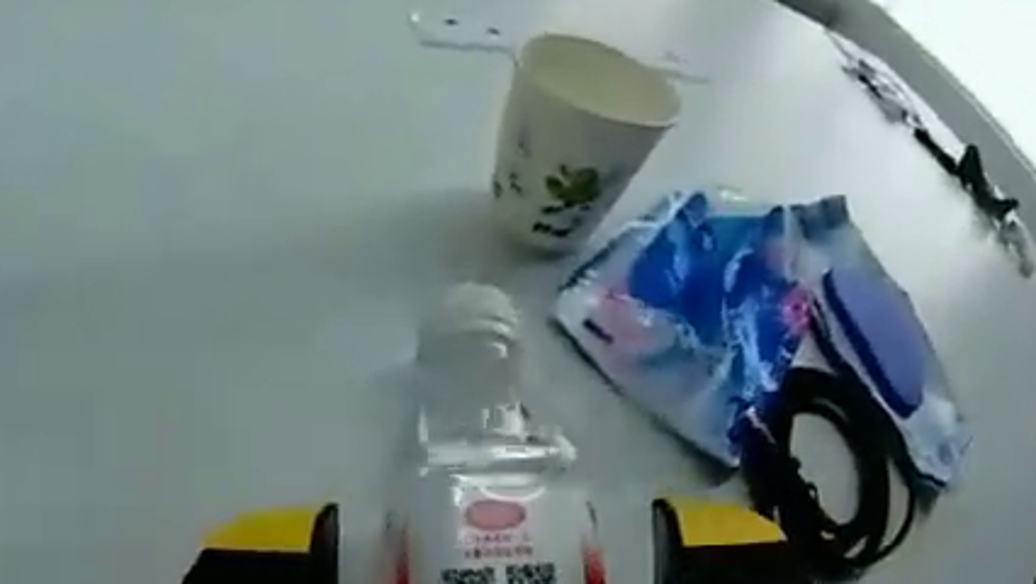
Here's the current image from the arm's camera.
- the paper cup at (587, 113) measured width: 5.6 cm
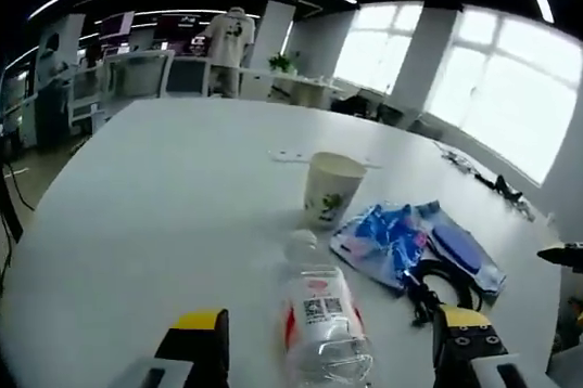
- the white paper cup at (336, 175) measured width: 5.6 cm
